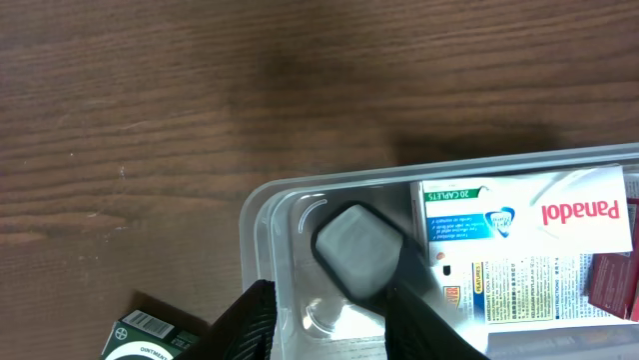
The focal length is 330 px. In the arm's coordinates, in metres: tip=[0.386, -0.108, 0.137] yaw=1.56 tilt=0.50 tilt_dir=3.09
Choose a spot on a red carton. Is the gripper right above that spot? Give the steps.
Red carton: pixel (613, 298)
Where the gripper would land: (314, 234)
Error right in the picture ≈ 0.180 m
Error up in the picture ≈ -0.031 m
Picture right, in the arm's axes = (cos(yaw), sin(yaw)) = (cos(1.56), sin(1.56)) = (0.011, 1.000)
Picture up, in the arm's axes = (-sin(yaw), cos(yaw)) = (-1.000, 0.011)
Move = error right × picture right + error up × picture up = 0.180 × (0.011, 1.000) + (-0.031) × (-1.000, 0.011) = (0.033, 0.180) m
Target = tip + move = (0.386, -0.108) + (0.033, 0.180) = (0.419, 0.072) m
Distance to move = √(0.033² + 0.180²) = 0.183 m
Lined up (within 0.02 m)? 0.183 ≥ 0.02, so no
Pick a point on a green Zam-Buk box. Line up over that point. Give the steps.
Green Zam-Buk box: pixel (145, 338)
Where the gripper would land: (314, 234)
Error right in the picture ≈ -0.112 m
Error up in the picture ≈ -0.068 m
Picture right, in the arm's axes = (cos(yaw), sin(yaw)) = (cos(1.56), sin(1.56)) = (0.011, 1.000)
Picture up, in the arm's axes = (-sin(yaw), cos(yaw)) = (-1.000, 0.011)
Move = error right × picture right + error up × picture up = -0.112 × (0.011, 1.000) + (-0.068) × (-1.000, 0.011) = (0.067, -0.113) m
Target = tip + move = (0.386, -0.108) + (0.067, -0.113) = (0.453, -0.221) m
Distance to move = √(0.067² + (-0.113)²) = 0.131 m
Lined up before the move (within 0.02 m)? 0.131 ≥ 0.02, so no
